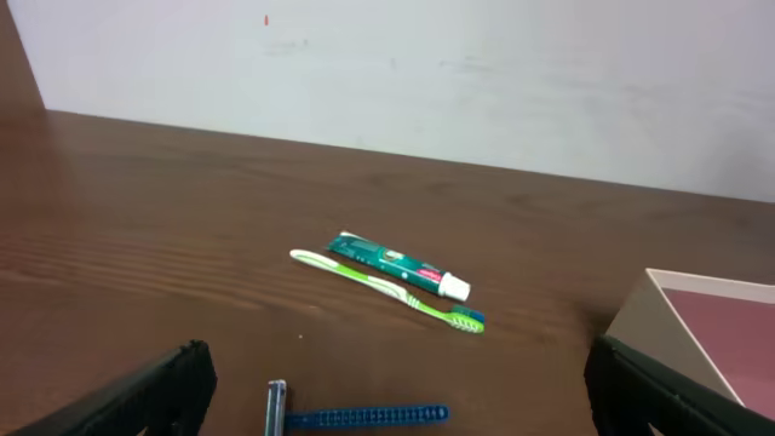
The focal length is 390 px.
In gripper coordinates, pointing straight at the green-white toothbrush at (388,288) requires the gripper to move down.
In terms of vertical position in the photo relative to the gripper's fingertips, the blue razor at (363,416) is further down.
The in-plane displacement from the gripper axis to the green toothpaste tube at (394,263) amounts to 0.003 m right and 0.123 m down.
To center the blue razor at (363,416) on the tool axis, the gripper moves 0.016 m left and 0.148 m down.
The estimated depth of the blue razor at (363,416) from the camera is 0.247 m.
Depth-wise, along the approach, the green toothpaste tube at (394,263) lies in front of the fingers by 0.236 m.
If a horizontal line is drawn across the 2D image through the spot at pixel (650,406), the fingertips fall above it.
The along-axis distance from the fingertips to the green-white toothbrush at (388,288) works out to 0.211 m.
